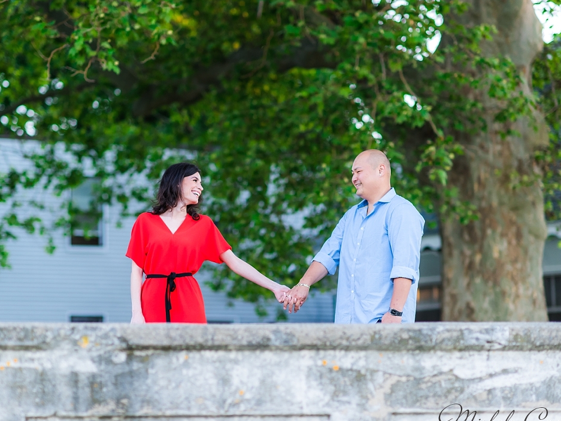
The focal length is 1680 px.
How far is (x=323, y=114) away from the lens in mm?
20042

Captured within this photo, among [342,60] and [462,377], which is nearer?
[462,377]

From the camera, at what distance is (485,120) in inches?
787

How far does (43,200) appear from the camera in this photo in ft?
139

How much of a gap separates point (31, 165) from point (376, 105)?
25.5 m

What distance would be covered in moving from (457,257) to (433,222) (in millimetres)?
2717

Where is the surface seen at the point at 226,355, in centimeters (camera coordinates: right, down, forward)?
(-24, 64, 738)

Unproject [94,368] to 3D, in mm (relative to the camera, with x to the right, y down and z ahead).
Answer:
(-801, 682, 7230)

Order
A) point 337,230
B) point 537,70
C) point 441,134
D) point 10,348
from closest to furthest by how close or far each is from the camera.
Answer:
point 10,348 → point 337,230 → point 441,134 → point 537,70

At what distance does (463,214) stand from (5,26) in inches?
288

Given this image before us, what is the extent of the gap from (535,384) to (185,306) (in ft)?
9.73

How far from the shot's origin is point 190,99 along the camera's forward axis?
2539 cm

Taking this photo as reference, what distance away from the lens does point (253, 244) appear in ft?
91.3

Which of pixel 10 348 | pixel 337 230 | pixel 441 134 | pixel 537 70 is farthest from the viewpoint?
pixel 537 70

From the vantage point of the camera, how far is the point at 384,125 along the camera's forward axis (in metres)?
20.8

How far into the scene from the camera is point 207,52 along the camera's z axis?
82.0 ft

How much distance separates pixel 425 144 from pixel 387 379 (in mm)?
12461

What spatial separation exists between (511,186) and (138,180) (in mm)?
23444

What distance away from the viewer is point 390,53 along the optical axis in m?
18.1

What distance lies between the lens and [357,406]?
7.54 meters

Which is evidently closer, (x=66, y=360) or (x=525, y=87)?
(x=66, y=360)

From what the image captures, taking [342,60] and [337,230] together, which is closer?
[337,230]

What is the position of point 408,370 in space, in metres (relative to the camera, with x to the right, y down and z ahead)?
(0.58, 0.72, 7.60)
